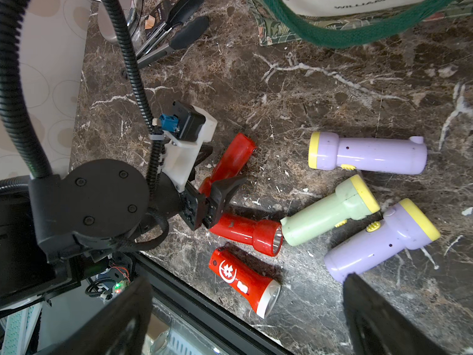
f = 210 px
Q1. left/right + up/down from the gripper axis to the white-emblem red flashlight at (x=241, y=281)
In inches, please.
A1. left 0.4, down 7.4

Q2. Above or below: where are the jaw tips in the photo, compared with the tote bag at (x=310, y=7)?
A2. below

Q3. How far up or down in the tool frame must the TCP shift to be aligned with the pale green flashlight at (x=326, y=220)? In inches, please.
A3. down 3.2

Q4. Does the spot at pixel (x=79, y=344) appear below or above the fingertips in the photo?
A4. below

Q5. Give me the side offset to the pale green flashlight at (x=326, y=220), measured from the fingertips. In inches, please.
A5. right 3.8

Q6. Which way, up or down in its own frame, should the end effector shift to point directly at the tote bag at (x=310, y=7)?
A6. up

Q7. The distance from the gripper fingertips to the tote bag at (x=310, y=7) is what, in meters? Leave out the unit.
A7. 0.212

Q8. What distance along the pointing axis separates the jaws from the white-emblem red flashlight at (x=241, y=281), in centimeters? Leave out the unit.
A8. 14.3

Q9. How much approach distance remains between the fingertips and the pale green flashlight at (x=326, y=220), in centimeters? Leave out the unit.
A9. 14.1

